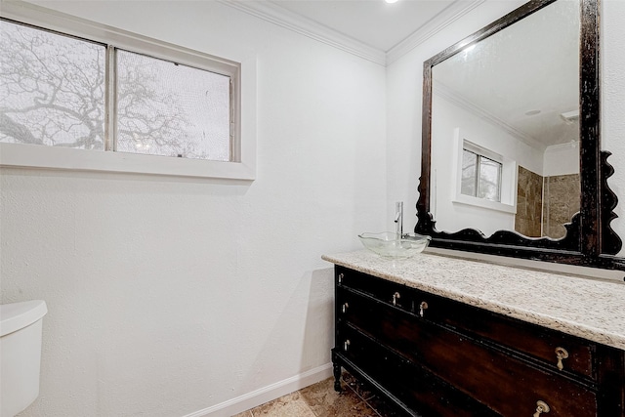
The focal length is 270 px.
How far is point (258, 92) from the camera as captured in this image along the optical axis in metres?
1.60

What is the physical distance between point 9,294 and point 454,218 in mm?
2179

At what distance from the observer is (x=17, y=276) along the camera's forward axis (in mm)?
1094

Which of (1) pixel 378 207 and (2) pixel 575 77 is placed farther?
(1) pixel 378 207

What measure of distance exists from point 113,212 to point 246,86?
0.96 meters

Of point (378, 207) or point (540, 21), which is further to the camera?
point (378, 207)

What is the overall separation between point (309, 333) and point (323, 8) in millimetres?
2073

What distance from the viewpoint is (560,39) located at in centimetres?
119

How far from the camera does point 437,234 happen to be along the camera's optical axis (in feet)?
5.49

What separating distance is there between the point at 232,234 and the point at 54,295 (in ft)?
2.60

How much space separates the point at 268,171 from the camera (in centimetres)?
163

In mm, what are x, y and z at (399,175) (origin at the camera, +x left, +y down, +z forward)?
(-659, -250, 2008)

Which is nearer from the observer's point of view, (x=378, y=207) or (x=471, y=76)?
(x=471, y=76)

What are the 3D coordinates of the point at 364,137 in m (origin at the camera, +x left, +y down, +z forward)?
(-0.40, -0.54, 2.03)

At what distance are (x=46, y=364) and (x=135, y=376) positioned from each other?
350 millimetres

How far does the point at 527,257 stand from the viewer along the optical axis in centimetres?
125

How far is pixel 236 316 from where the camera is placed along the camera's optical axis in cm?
153

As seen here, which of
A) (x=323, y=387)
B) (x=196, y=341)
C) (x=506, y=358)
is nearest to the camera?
(x=506, y=358)

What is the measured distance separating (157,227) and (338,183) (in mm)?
1150

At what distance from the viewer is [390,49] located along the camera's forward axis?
2057mm

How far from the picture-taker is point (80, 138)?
127cm

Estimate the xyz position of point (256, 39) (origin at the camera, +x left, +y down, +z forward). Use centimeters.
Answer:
(34, -102, 161)

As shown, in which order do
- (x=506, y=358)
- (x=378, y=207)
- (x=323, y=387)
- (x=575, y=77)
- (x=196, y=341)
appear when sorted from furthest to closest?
(x=378, y=207), (x=323, y=387), (x=196, y=341), (x=575, y=77), (x=506, y=358)
